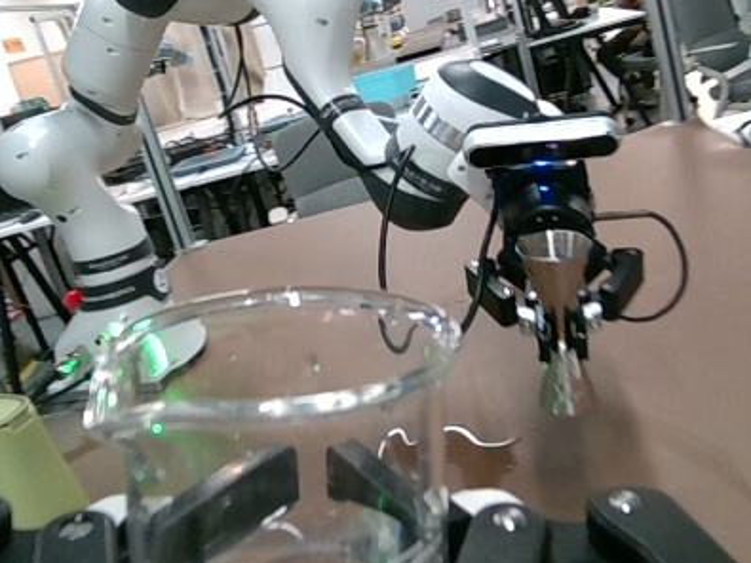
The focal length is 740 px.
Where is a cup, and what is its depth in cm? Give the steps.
Pixel: (276, 520)
Edges: (128, 462), (443, 462)
Apparent size = 443 - 128 = 315 px
True size ≈ 4.6 cm
Depth = focal length * true size / apparent size = 740 * 4.6 / 315 = 10.8 cm
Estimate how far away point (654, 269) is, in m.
0.94
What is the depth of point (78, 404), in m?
1.01
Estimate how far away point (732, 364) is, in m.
0.70
